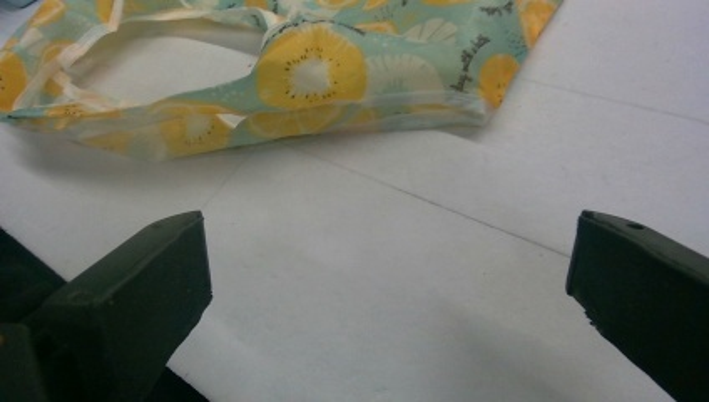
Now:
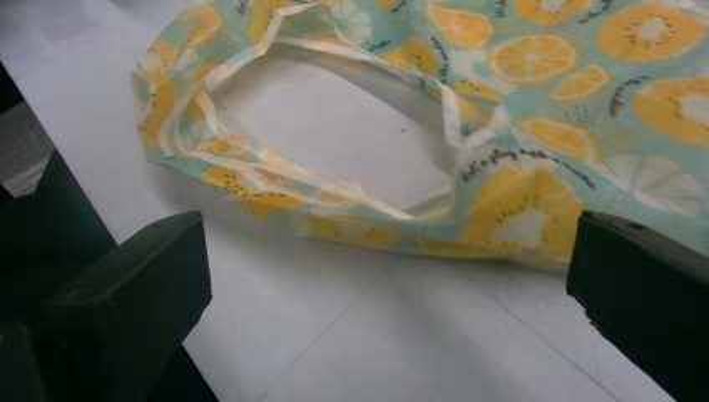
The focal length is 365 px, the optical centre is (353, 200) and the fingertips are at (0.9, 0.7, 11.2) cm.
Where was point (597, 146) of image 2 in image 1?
[395, 28]
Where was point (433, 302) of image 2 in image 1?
[279, 177]
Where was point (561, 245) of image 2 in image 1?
[348, 83]
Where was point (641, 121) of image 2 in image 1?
[421, 2]
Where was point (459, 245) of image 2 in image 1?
[279, 115]
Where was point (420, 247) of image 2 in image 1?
[253, 129]
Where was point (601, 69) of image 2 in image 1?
out of view
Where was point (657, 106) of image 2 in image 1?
out of view
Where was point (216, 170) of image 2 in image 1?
[58, 106]
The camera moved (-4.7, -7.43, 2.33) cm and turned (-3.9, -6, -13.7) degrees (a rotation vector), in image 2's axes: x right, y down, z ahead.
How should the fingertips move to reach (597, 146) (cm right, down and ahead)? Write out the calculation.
Same point in image 1: (395, 28)
Lens distortion: small
Without the rotation = (395, 28) rotated by (3.9, 6, 13.7) degrees = (482, 13)
Shift in y = 13 - 146 = -133 px
Pixels from centre = 13 - 200 = -187 px
Depth = (focal length × move down - pixels from centre × move ahead) / shift = (365 × (-7.43) - (-187) × 2.33) / (-133) = (-2711.95 - (-435.71)) / (-133) = -2276.24 / (-133) = 17.1 cm
Right of the camera ≈ 11.6 cm
Down from the camera ≈ -2.5 cm
Offset = (right, down, depth) - fingertips = (11.6, -2.5, 17.1) - (0.9, 0.7, 11.2) = (10.7, -3.2, 5.9) cm
Between the fingers? no
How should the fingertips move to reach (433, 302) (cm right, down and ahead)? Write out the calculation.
Same point in image 1: (279, 177)
Lens distortion: small
Without the rotation = (279, 177) rotated by (3.9, 6, 13.7) degrees = (328, 140)
Shift in y = 140 - 302 = -162 px
Pixels from centre = 140 - 200 = -60 px
Depth = (focal length × move down - pixels from centre × move ahead) / shift = (365 × (-7.43) - (-60) × 2.33) / (-162) = (-2711.95 - (-139.8)) / (-162) = -2572.15 / (-162) = 15.9 cm
Right of the camera = (x - centre x) × depth / focal length = (433 - 353) × 15.9 / 365 = 3.5 cm
Down from the camera = (y - centre y) × depth / focal length = (302 - 200) × 15.9 / 365 = 4.4 cm
Offset = (right, down, depth) - fingertips = (3.5, 4.4, 15.9) - (0.9, 0.7, 11.2) = (2.6, 3.7, 4.7) cm
Between the fingers? no
